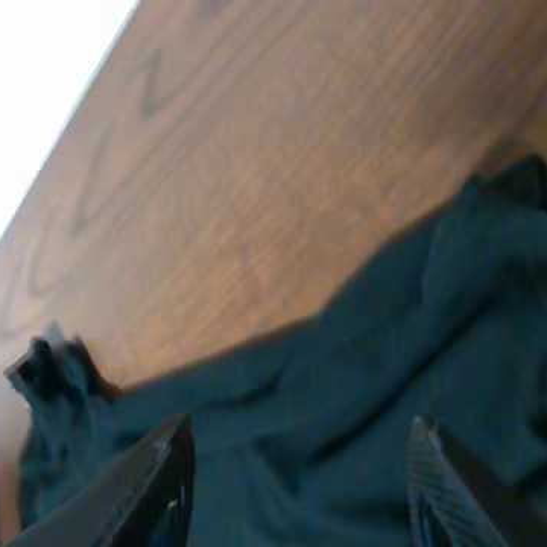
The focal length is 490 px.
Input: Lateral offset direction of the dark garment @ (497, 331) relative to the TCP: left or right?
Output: right
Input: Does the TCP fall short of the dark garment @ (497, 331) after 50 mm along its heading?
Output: yes
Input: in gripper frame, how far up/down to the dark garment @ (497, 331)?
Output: 38 mm down
